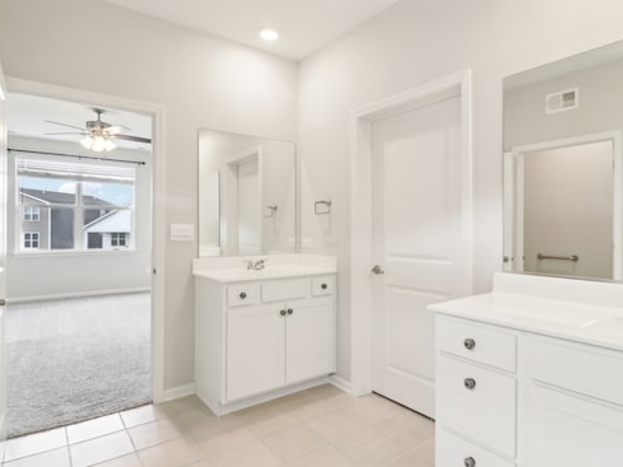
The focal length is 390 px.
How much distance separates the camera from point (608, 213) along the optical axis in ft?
5.23

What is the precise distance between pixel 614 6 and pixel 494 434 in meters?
1.80

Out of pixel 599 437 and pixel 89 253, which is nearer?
pixel 599 437

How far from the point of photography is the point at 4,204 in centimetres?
231

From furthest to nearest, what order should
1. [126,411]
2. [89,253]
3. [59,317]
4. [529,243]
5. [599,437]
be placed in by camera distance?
[89,253]
[59,317]
[126,411]
[529,243]
[599,437]

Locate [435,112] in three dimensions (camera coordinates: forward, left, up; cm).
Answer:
(242, -79, 77)

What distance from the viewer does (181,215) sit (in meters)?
2.92

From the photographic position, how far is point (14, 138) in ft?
20.6

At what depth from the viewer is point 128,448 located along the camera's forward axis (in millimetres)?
2235

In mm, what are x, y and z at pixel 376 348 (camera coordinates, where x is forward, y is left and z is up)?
(2851, -488, -851)

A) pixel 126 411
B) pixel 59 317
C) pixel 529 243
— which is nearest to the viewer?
pixel 529 243

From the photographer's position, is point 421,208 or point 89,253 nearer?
point 421,208

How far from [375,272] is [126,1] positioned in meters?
2.52

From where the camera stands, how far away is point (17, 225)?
20.8 feet

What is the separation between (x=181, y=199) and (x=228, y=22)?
134 cm

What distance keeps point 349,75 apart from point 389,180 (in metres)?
0.88

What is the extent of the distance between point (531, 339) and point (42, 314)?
20.2 feet

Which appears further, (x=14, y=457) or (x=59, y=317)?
(x=59, y=317)

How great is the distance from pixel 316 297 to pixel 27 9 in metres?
2.59

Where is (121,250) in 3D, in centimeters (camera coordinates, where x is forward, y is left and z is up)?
(724, 342, -30)

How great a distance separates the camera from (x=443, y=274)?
2357 mm

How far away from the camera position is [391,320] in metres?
2.75

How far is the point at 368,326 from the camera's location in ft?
9.42
